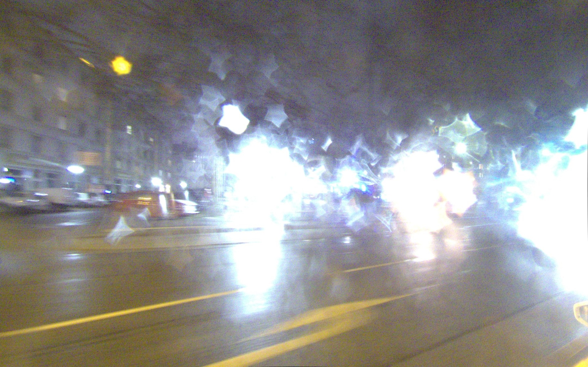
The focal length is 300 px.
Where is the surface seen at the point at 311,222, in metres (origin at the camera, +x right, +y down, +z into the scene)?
(0.75, 1.71, 14.52)

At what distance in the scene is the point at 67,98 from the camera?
33.9 metres

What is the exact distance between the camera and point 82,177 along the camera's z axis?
37.1 m

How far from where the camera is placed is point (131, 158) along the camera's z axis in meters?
52.0

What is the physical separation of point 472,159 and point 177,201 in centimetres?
2609

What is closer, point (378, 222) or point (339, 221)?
point (339, 221)

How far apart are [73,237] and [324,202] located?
14.7m

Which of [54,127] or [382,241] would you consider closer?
[382,241]

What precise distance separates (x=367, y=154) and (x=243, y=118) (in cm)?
1698

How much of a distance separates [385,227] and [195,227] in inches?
328

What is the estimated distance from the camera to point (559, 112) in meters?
25.7

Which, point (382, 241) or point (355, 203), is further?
point (355, 203)

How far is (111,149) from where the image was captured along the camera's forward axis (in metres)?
44.7

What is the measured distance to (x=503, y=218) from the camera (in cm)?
1861

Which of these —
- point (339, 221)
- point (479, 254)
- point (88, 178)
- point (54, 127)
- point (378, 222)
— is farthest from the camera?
point (88, 178)

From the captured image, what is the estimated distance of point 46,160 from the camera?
30.6 m

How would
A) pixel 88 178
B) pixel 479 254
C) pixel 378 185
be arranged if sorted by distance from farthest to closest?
pixel 378 185 > pixel 88 178 > pixel 479 254

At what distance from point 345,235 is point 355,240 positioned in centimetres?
144

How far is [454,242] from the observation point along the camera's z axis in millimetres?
8924

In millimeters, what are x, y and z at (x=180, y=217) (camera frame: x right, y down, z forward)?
(-5653, 1487, 14689)

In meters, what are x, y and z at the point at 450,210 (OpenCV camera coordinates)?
(11.85, 1.80, 23.18)

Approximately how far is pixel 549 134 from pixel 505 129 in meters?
11.6

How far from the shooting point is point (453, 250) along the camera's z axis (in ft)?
24.4
